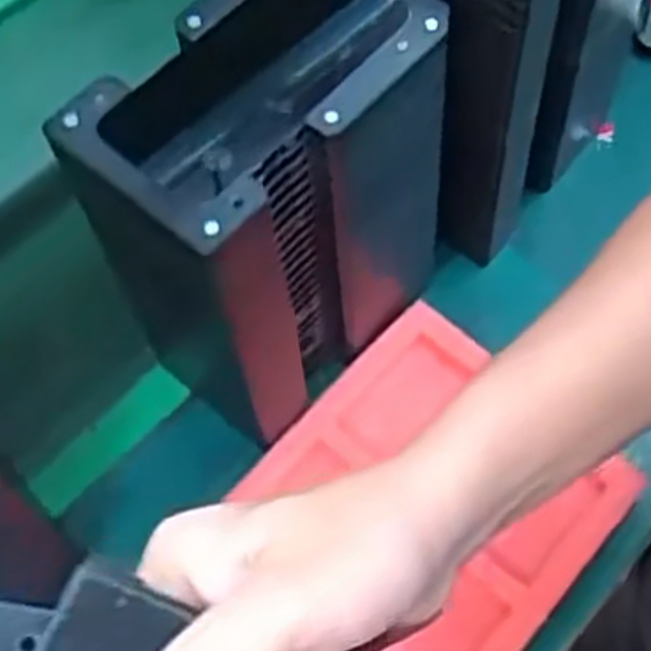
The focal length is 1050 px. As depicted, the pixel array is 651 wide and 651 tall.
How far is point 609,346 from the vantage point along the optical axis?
1.247ft

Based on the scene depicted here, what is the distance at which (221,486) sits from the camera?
762mm

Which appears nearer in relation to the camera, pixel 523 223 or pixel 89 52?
pixel 523 223

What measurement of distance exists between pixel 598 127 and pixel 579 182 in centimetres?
5.2

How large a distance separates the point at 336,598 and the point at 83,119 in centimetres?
29.8

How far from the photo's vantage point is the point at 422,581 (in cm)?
33.6

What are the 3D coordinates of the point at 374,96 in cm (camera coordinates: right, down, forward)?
(2.5, -11.8, 53.4)

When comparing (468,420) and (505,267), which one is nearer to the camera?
(468,420)

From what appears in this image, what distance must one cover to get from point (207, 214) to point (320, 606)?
227mm

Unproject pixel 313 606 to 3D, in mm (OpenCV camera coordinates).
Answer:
(-2, 80, 315)

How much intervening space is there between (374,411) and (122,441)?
0.596 feet

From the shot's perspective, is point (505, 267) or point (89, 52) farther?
point (89, 52)

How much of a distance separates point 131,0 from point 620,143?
1.540 feet

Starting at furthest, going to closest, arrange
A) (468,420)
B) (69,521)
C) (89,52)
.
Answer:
(89,52), (69,521), (468,420)

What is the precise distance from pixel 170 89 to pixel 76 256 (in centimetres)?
28.5

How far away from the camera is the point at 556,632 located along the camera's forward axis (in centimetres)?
67.1

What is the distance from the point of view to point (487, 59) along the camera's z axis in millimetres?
609

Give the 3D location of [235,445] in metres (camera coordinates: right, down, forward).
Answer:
(-0.060, 0.082, 0.762)

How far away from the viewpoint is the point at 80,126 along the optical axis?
52.4 centimetres

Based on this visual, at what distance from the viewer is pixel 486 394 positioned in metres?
0.370

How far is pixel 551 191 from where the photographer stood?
836mm

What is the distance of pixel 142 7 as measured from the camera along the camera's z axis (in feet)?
3.259

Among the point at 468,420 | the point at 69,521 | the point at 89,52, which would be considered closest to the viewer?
the point at 468,420
